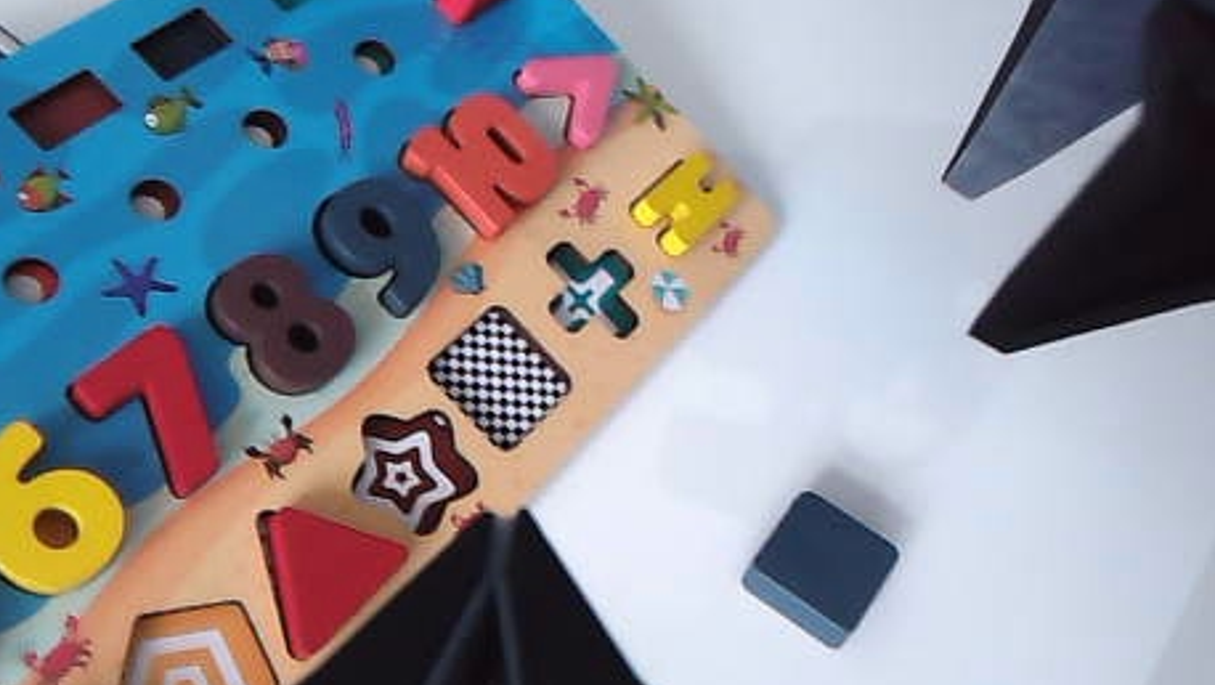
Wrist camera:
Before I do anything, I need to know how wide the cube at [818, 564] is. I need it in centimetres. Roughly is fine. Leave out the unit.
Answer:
3
